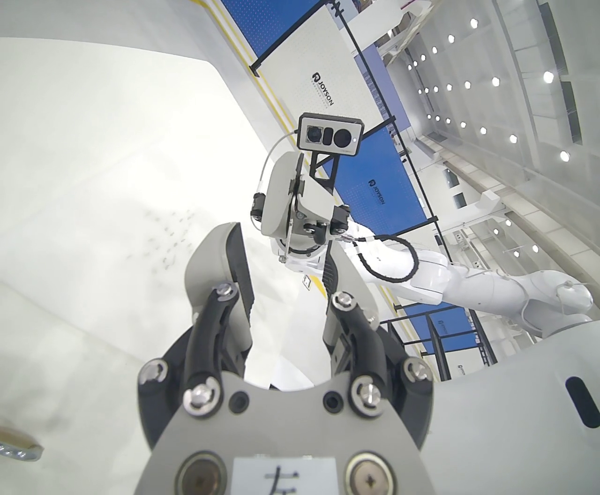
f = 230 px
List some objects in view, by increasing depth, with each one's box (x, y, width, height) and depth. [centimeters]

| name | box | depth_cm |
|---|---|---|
| blue partition panel | [223, 0, 97, 57] | 236.4 |
| white partition panel | [261, 7, 121, 123] | 251.1 |
| blue partition panel | [335, 128, 91, 106] | 297.9 |
| blue partition panel | [355, 45, 55, 90] | 465.7 |

